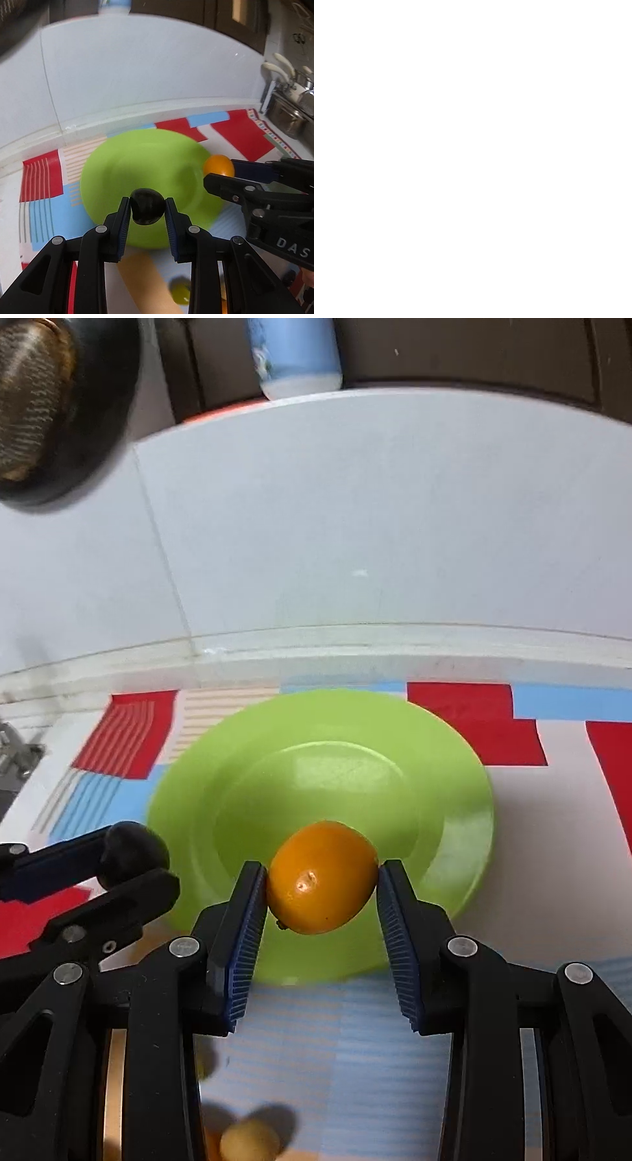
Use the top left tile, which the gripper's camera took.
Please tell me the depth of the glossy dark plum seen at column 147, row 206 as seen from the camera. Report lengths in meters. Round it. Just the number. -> 0.10
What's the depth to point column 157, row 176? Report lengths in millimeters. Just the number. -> 228
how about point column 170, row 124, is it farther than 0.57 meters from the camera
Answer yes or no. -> no
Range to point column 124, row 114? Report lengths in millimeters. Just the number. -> 284
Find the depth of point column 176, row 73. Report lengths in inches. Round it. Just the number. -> 11
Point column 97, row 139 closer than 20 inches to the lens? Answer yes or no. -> yes
